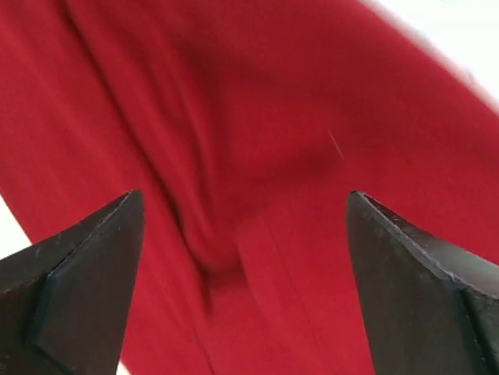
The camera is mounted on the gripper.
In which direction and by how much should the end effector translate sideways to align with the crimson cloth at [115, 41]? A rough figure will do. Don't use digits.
left: three inches
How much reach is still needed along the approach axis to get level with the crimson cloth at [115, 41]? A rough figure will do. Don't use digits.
four inches
